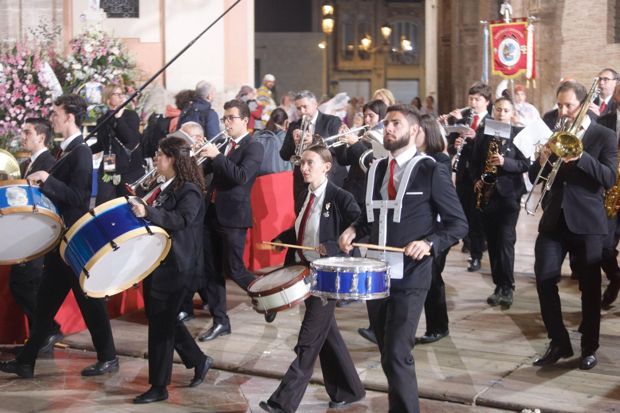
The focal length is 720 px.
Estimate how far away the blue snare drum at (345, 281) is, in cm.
341.2
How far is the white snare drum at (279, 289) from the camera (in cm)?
393.8
